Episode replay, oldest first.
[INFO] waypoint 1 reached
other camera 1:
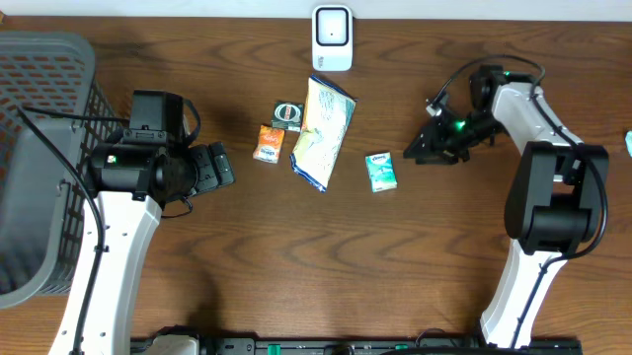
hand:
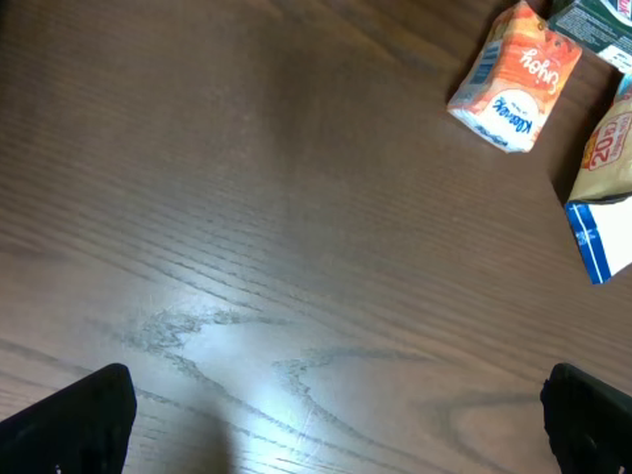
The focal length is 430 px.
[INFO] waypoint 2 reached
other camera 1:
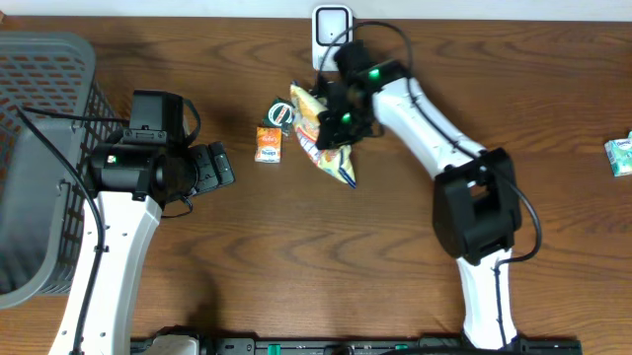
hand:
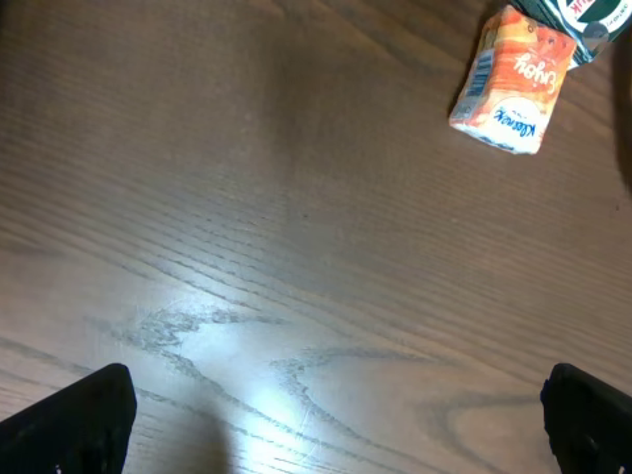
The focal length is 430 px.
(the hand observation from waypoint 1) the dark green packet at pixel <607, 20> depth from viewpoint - 231 mm
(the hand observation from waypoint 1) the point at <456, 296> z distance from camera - 295 mm
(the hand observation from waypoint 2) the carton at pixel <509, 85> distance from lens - 241 mm
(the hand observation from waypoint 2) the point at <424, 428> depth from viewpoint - 308 mm
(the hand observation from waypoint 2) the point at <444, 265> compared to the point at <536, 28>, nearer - the point at <536, 28>
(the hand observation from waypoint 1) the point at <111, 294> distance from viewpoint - 270 mm
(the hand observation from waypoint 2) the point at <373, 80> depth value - 267 mm
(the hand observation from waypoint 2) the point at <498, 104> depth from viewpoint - 243 mm
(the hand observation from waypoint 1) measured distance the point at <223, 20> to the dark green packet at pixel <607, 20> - 219 mm
